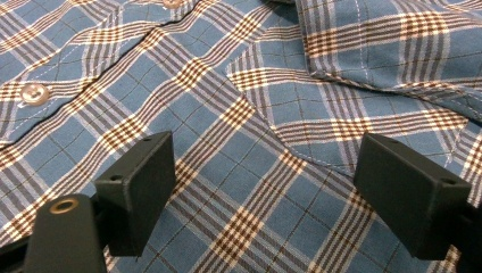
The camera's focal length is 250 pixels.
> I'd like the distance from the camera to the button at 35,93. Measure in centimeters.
Close to 11.9 centimeters.
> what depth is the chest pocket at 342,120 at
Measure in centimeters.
11.6 centimeters.
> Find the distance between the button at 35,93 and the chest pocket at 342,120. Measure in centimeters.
I'd say 14.8 centimeters.
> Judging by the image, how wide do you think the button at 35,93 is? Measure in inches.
Something like 0.5 inches.
